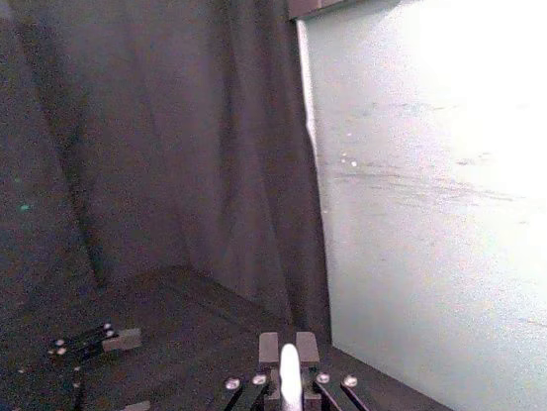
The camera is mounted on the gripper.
does the camera sit more than 10 inches from point (395, 86)
Return a boolean.
True
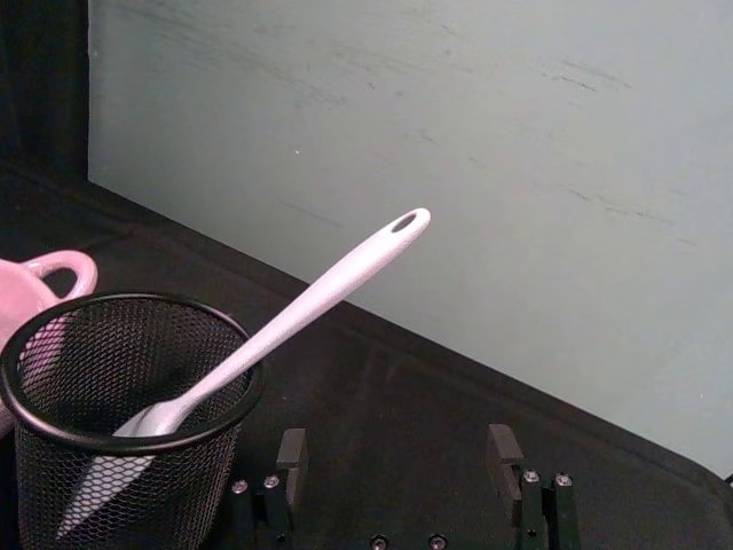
does the camera sit more than 5 inches from point (170, 313)
Return a boolean.
True
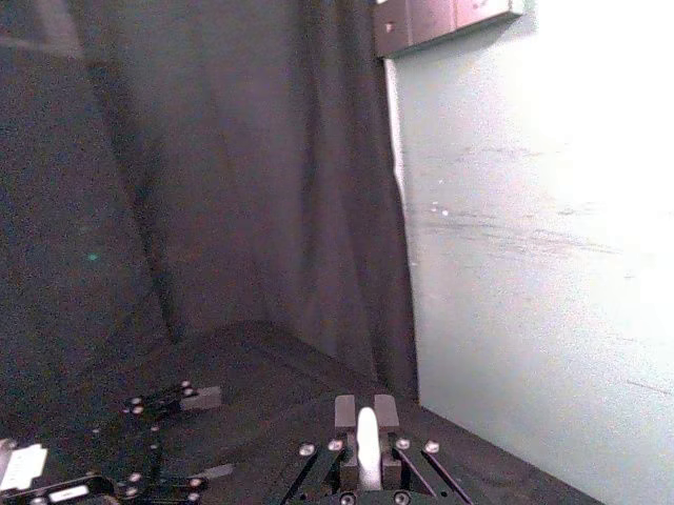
does the camera sit more than 15 inches from point (451, 183)
Return a boolean.
True
